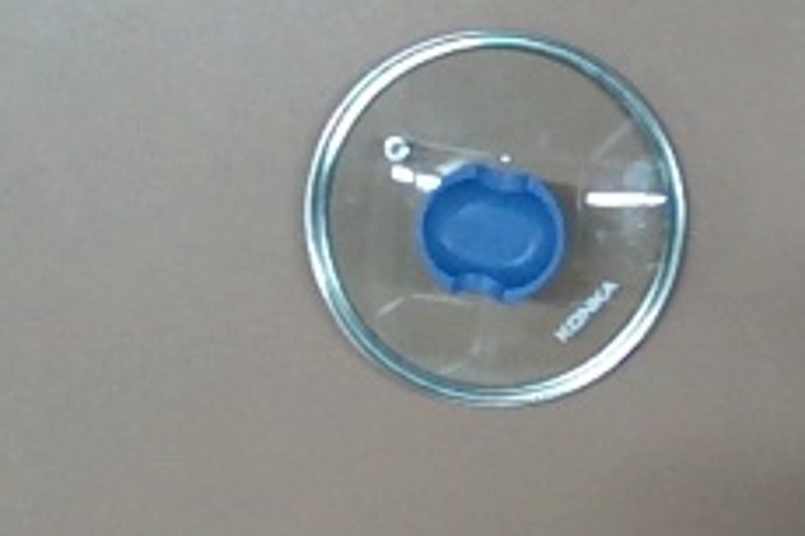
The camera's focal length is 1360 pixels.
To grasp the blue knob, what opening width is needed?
~6.0 cm
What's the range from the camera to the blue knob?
~56.6 cm
